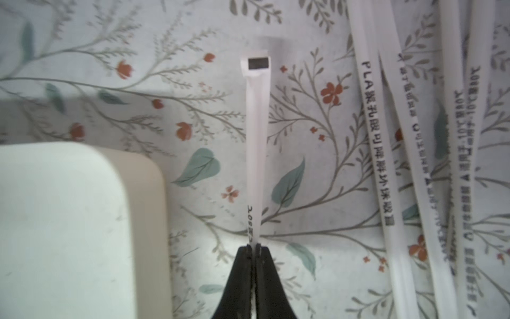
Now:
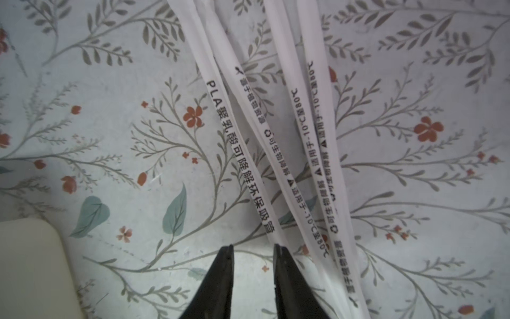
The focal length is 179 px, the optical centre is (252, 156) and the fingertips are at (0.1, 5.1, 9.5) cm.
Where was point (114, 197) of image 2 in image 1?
[229, 154]
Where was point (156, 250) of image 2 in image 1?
[259, 217]
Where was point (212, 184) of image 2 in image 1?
[333, 165]
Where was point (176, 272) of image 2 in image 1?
[274, 243]
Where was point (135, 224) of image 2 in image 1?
[243, 186]
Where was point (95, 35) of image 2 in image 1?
out of view
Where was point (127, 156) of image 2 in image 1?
[252, 117]
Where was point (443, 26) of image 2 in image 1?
out of view
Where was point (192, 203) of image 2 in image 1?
[308, 179]
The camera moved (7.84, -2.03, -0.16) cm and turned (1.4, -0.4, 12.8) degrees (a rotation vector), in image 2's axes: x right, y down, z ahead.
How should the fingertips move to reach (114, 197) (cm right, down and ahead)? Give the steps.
Same point in image 1: (229, 154)
Lens distortion: small
Corrected for the turn = (229, 154) rotated by (-1.4, 0.4, -12.8) degrees = (231, 163)
Shift in x = 231 - 114 = 117 px
Pixels from centre = 231 - 252 = -21 px
Depth = (focal length · move right - pixels from centre · move ahead) / shift = (179 · 7.84 - (-21) · (-0.16)) / 117 = (1403.36 - 3.36) / 117 = 1400 / 117 = 12.0 cm
Right of the camera ≈ -9.3 cm
Down from the camera ≈ 2.6 cm
Offset = (right, down, depth) - fingertips = (-9.3, 2.6, 12.0) - (0.1, 5.1, 9.5) = (-9.4, -2.5, 2.5) cm
Would the fingertips close on that exact spot? no
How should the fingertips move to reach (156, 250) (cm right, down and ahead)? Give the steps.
Same point in image 1: (259, 217)
Lens distortion: small
Corrected for the turn = (259, 217) rotated by (-1.4, 0.4, -12.8) degrees = (274, 219)
Shift in x = 274 - 156 = 118 px
Pixels from centre = 274 - 252 = 22 px
Depth = (focal length · move right - pixels from centre · move ahead) / shift = (179 · 7.84 - 22 · (-0.16)) / 118 = (1403.36 - (-3.52)) / 118 = 1406.88 / 118 = 11.9 cm
Right of the camera ≈ -6.4 cm
Down from the camera ≈ 5.9 cm
Offset = (right, down, depth) - fingertips = (-6.4, 5.9, 11.9) - (0.1, 5.1, 9.5) = (-6.5, 0.8, 2.4) cm
Would the fingertips close on that exact spot? no
